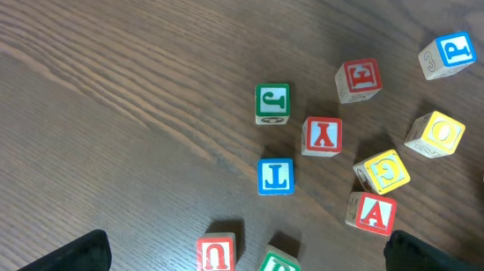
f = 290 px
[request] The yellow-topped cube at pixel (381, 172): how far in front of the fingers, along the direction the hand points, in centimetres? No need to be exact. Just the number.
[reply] 13
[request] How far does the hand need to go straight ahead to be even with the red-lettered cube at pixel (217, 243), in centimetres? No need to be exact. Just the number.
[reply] 11
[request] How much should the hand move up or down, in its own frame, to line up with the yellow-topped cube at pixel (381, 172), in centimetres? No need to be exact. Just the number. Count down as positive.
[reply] 5
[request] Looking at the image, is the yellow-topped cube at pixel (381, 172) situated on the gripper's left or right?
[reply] right
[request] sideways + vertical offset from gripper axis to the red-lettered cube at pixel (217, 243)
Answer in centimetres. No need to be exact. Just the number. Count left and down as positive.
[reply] 2, 10
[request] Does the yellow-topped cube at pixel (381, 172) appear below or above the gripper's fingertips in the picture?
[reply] above
